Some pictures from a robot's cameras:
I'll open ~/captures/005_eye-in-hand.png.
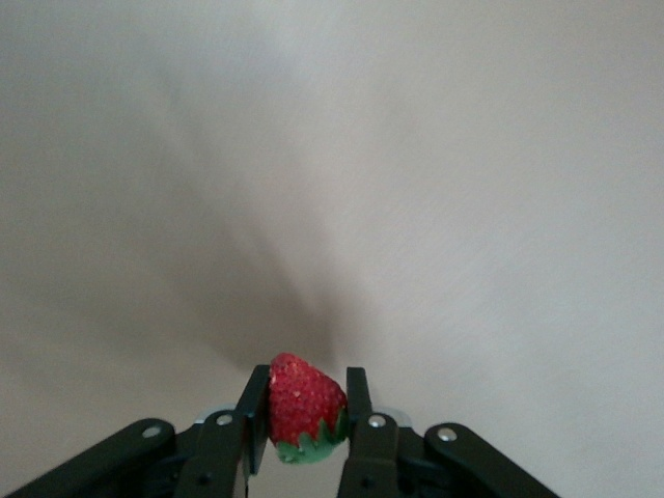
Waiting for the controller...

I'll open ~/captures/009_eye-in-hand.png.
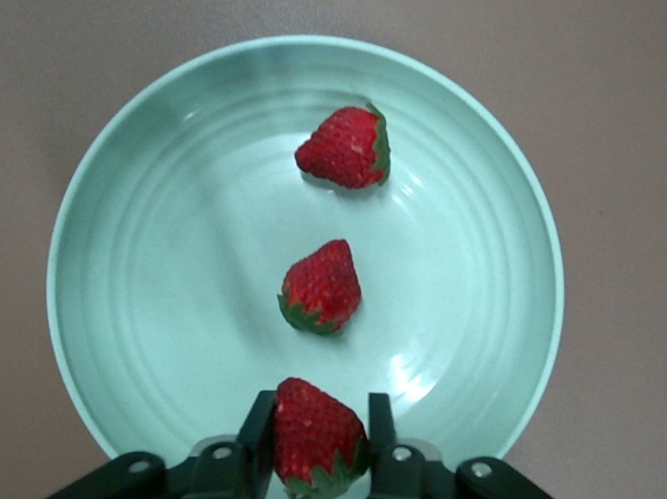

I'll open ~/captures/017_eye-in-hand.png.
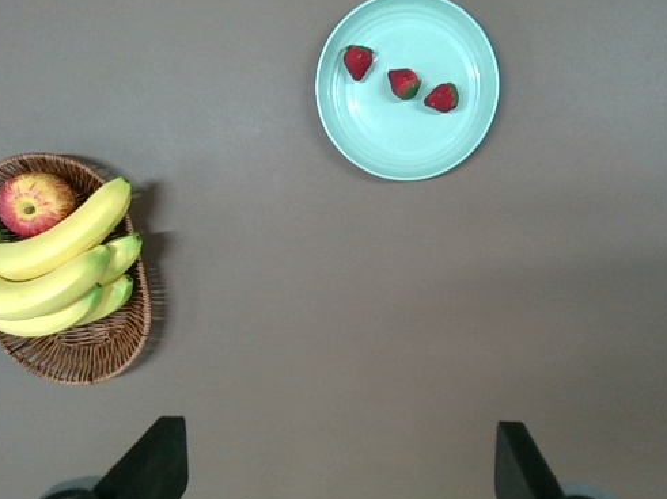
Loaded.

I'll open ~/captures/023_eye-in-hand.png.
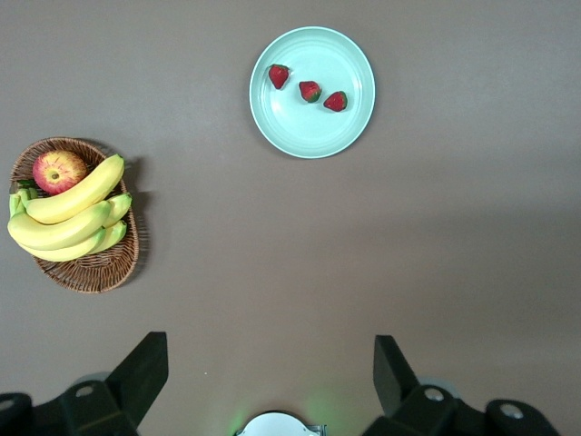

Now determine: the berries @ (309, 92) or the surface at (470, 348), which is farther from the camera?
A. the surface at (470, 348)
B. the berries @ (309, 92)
A. the surface at (470, 348)
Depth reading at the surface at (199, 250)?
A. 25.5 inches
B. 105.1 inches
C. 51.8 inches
A. 25.5 inches
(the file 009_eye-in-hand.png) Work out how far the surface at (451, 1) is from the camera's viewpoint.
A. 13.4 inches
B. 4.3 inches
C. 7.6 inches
C. 7.6 inches
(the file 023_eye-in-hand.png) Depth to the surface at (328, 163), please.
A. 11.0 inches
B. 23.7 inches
B. 23.7 inches
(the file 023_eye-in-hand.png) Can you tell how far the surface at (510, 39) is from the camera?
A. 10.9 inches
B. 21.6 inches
B. 21.6 inches
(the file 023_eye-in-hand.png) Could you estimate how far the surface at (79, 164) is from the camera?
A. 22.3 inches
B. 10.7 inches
A. 22.3 inches
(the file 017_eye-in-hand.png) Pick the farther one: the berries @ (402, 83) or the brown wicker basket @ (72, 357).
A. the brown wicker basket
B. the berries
A. the brown wicker basket
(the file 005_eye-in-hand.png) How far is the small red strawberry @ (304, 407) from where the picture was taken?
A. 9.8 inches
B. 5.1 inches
B. 5.1 inches
